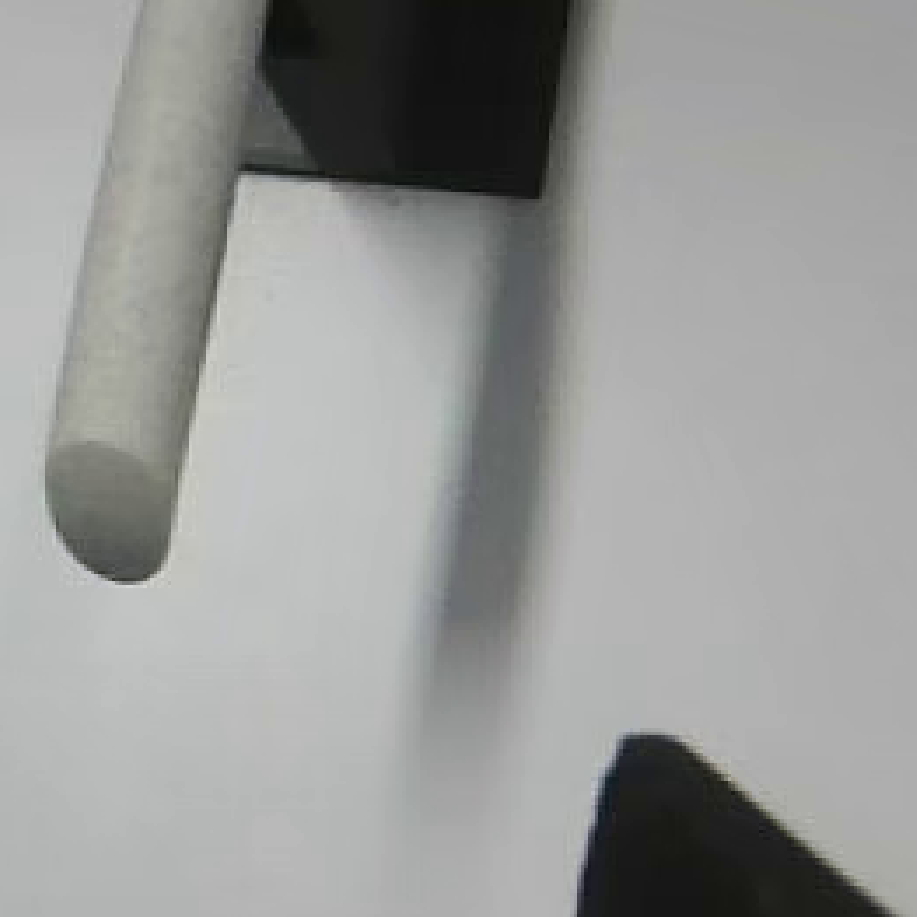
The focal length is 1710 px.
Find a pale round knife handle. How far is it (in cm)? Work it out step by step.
Location: (194, 47)
Opposite edges: (111, 147), (235, 170)
Apparent span = sqrt((235 - 111)**2 + (170 - 147)**2) = 126 px
Actual span ~ 1.8 cm
Distance = focal length * actual span / apparent span = 1710 * 1.8 / 126 = 24.4 cm
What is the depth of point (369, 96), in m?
0.336
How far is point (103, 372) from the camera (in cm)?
23.3
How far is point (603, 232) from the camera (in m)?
0.366
